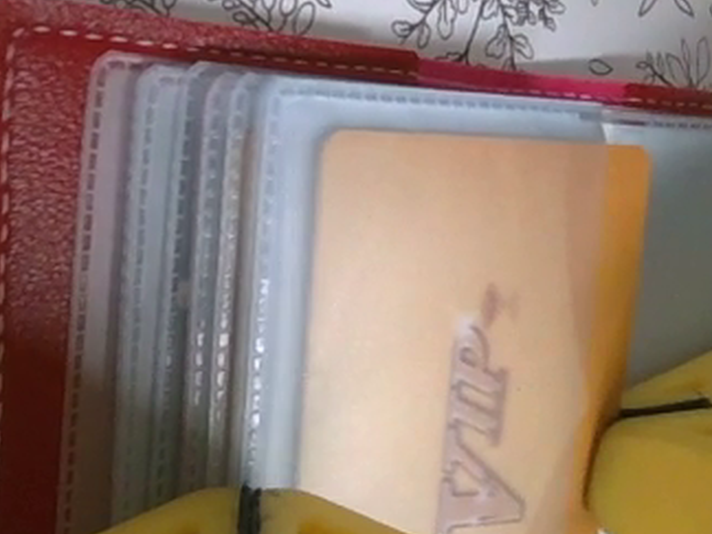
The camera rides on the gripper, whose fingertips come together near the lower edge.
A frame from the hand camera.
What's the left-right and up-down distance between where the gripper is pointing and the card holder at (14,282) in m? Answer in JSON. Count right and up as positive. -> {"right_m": -0.02, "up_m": 0.03}
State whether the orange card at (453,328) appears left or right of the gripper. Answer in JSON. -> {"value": "right"}
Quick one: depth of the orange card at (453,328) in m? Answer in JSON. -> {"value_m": 0.11}
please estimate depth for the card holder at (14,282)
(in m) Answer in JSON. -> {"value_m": 0.09}
